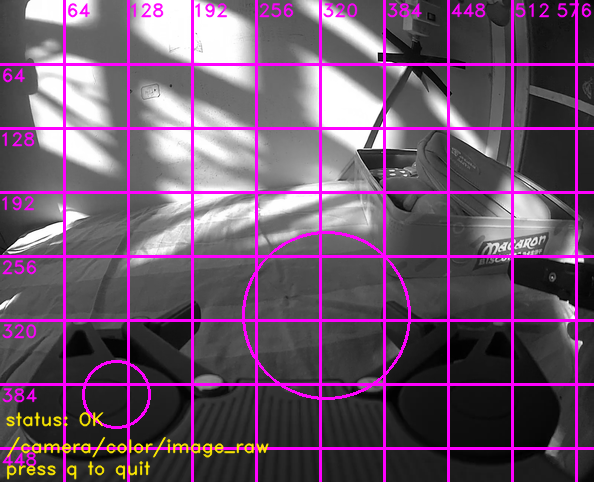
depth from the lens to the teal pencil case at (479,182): 0.276 metres.
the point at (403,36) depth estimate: 0.394 metres.
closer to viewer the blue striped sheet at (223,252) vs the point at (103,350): The point at (103,350).
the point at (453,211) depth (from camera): 0.242 metres.
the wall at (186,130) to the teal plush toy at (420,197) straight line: 0.388 metres.
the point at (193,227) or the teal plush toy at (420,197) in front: The teal plush toy at (420,197).
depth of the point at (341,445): 0.041 metres.
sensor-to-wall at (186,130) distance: 0.436 metres.
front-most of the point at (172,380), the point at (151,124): The point at (172,380).
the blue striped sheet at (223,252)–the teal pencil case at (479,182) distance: 0.326 metres.
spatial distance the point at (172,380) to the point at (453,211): 0.274 metres.
